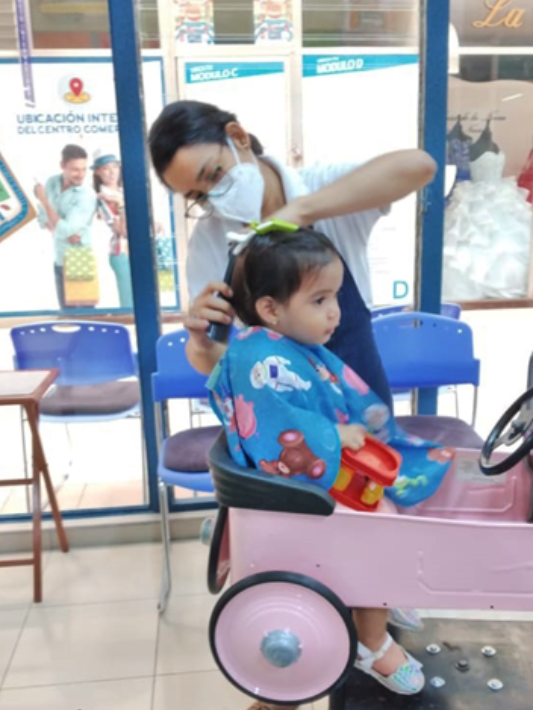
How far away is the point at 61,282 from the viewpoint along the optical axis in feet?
10.1

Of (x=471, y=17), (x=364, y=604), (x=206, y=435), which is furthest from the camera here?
(x=471, y=17)

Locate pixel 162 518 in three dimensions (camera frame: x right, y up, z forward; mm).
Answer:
(-366, -579, 2704)

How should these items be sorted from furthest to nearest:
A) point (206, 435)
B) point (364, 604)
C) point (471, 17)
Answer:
1. point (471, 17)
2. point (206, 435)
3. point (364, 604)

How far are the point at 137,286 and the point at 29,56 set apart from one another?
0.90 meters

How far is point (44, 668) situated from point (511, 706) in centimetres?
163

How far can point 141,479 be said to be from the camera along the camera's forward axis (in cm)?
326

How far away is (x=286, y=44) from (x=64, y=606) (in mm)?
2205

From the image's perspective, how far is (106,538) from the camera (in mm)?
3080

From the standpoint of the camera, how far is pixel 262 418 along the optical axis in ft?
3.86

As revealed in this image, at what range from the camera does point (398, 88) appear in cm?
294

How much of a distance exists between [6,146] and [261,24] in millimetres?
1047

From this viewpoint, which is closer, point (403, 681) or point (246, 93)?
point (403, 681)

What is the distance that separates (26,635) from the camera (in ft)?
8.18

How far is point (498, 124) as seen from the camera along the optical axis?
3.42 meters

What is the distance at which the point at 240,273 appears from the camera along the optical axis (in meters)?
1.24

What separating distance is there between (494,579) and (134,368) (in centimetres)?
216

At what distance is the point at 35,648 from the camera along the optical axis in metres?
2.42

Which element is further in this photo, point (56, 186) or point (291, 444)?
point (56, 186)

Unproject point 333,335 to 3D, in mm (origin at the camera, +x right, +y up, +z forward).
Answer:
(132, 38, 1494)

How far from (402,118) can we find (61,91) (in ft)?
4.15

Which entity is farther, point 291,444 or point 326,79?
point 326,79

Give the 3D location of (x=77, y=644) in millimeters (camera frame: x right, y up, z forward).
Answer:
(-598, -920, 2424)
